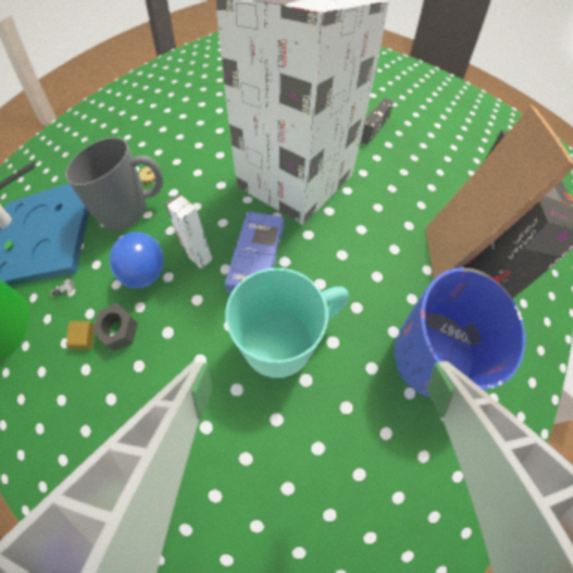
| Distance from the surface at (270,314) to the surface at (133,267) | 0.138 m |
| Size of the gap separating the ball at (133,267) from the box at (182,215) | 0.022 m |
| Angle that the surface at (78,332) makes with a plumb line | 89° |
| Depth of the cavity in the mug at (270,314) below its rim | 0.073 m |
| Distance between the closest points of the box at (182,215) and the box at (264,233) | 0.027 m |
